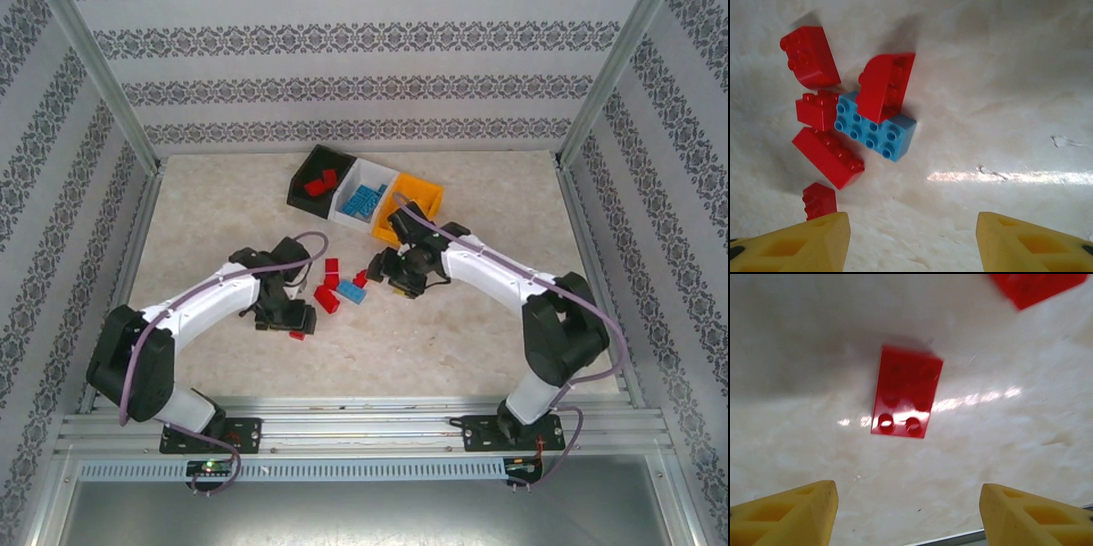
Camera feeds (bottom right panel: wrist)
(1) What's the horizontal offset of the lego at [1036, 287] from the tool tip in this view? Give it in cm.
Solution: Right: 5.9 cm
(2) What distance is the lego at [1036, 287] from the camera at? Give it in cm.
Solution: ~10.2 cm
